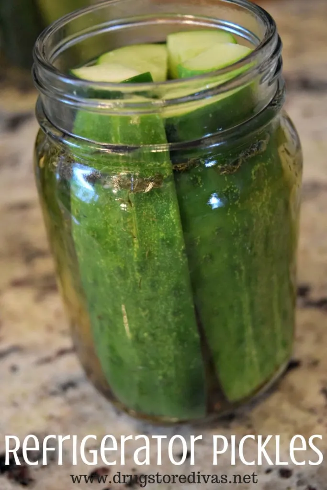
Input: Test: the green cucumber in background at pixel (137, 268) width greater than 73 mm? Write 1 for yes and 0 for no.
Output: 0
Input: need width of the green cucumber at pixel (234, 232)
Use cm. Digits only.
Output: 3.5
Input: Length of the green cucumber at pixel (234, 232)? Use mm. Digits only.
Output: 110
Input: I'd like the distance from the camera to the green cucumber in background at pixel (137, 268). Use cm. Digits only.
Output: 25.3
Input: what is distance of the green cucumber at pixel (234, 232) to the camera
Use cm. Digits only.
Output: 25.3
